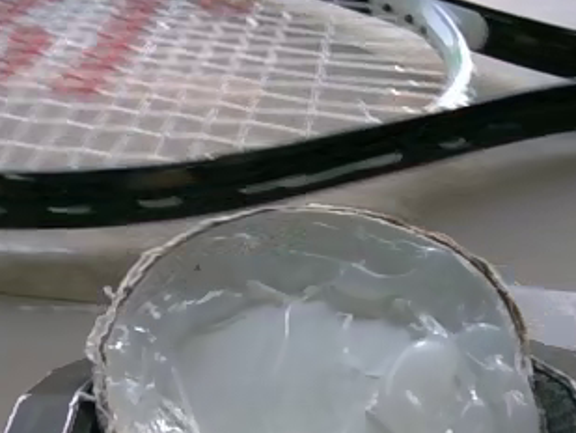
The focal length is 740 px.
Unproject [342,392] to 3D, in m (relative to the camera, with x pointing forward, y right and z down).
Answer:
(0.080, 0.006, 0.019)

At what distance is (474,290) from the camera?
8.6cm

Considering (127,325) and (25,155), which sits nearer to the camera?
(127,325)

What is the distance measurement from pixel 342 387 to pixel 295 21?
24.8 centimetres

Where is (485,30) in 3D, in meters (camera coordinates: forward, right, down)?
(0.278, 0.071, -0.067)

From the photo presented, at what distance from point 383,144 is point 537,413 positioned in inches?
5.51

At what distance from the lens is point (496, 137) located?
22.7cm

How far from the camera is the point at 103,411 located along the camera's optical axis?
2.86 inches

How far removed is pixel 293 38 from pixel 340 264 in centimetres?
22.0

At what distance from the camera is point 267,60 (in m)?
0.281

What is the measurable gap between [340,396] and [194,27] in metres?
0.249

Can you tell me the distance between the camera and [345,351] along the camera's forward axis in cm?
8.3

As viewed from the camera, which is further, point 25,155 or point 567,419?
point 25,155

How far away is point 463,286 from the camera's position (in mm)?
87

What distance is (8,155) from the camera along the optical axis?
21.8 centimetres

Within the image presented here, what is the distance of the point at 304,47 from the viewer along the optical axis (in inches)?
11.41

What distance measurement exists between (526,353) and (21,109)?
0.207m

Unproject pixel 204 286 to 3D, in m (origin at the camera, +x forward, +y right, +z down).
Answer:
(0.087, -0.010, 0.008)

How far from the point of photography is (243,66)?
0.913ft

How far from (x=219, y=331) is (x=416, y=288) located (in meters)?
0.024
